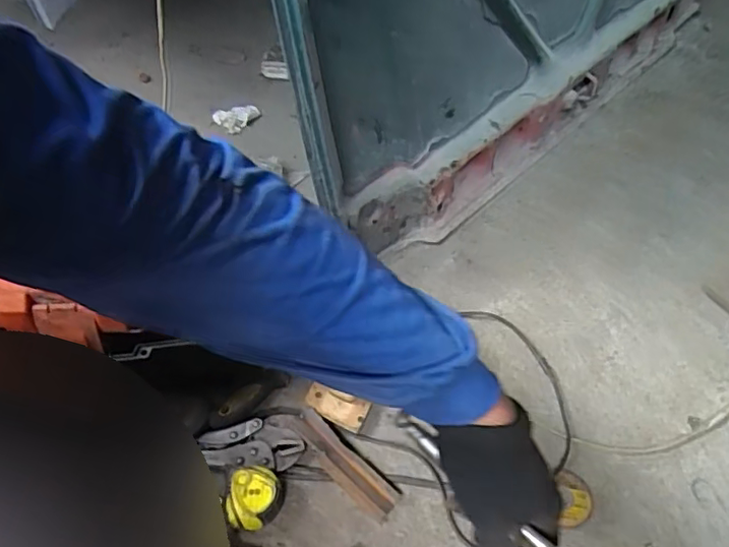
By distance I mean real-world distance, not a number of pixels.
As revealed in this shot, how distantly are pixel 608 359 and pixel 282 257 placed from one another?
0.629 meters

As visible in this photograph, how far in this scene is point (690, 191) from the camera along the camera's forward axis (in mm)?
1072

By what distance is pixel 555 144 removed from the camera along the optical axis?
1128 mm

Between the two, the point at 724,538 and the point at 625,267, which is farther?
the point at 625,267

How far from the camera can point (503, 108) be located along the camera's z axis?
999 millimetres

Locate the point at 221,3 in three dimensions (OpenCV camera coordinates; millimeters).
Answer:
(-326, -613, 1355)

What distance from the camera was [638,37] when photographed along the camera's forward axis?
1.287 metres

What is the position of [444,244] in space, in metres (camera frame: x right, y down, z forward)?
(0.131, -0.047, 0.961)

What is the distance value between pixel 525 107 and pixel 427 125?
0.235 metres

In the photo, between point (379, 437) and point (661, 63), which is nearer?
point (379, 437)

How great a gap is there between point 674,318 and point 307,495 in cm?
59.8

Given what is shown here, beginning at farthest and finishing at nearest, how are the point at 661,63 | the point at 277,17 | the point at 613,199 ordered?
the point at 661,63
the point at 613,199
the point at 277,17

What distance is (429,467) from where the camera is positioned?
0.723 metres

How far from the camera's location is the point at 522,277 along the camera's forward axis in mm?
918

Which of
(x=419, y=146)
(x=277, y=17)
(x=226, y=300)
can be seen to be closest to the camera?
(x=226, y=300)

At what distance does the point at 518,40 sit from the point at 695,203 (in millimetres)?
437

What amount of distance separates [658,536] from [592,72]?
805 mm

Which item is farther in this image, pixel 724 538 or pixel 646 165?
pixel 646 165

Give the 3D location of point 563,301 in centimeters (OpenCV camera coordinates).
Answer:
(30.3, 4.3, 89.0)

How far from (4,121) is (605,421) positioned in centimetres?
73.7

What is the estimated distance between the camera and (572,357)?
83.0 centimetres

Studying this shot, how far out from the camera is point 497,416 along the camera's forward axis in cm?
39.9

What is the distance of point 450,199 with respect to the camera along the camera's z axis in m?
0.948
